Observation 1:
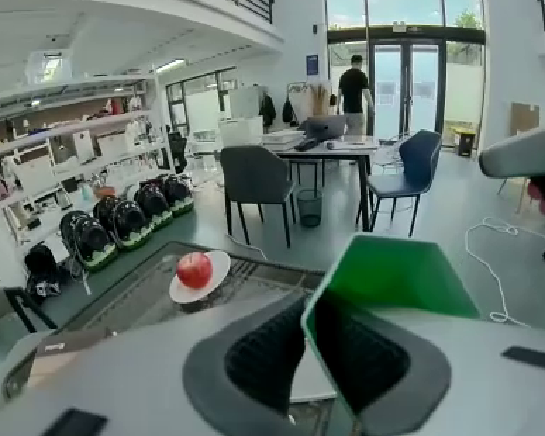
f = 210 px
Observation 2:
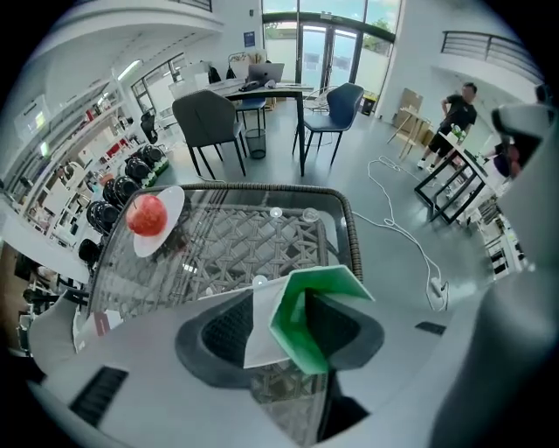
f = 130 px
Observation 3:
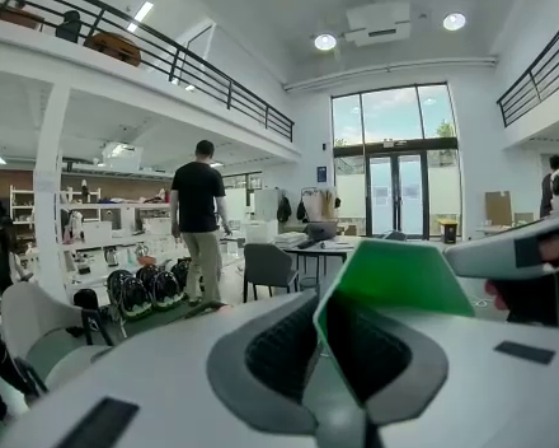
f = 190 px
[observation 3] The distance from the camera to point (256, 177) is 6.69m.
